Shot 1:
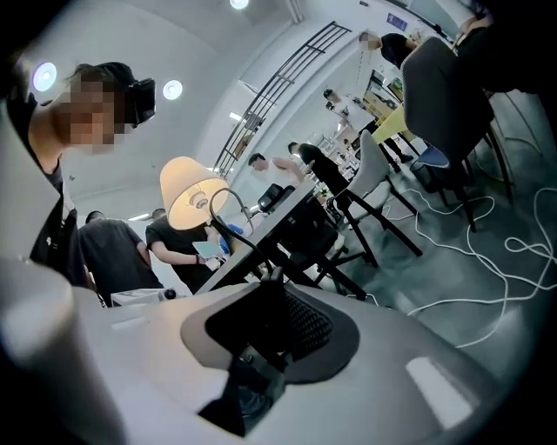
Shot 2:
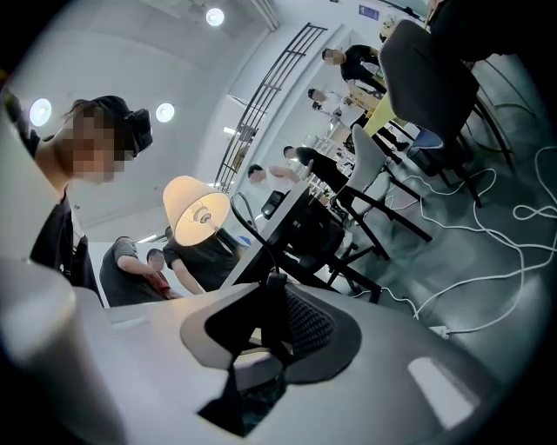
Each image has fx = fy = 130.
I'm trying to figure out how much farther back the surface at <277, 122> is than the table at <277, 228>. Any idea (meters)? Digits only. 2.530
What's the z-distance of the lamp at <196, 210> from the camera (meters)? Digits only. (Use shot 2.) 0.370
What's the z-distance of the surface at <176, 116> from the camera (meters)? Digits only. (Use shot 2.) 2.749
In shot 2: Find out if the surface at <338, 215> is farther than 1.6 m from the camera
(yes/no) yes
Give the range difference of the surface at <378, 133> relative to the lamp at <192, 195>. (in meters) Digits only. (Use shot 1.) 0.485
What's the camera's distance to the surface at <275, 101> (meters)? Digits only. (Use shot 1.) 2.777
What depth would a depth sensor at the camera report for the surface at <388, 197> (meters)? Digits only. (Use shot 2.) 1.267
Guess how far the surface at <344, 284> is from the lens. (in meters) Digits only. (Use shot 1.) 0.679
